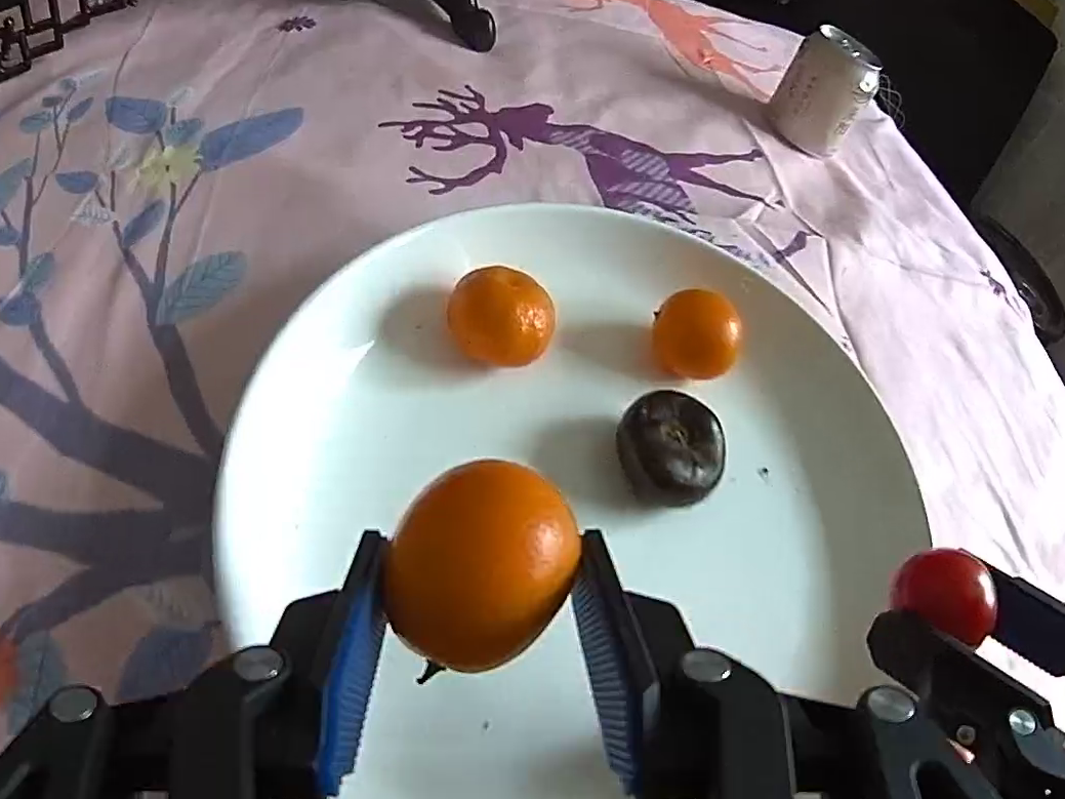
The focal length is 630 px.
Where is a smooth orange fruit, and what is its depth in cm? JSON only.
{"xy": [498, 315], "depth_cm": 20.9}
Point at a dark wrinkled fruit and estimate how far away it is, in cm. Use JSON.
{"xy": [669, 435], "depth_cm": 20.4}
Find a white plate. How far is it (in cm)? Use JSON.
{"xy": [481, 787], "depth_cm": 15.2}
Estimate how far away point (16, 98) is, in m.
0.280
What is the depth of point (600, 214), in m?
0.248
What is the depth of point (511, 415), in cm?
22.2
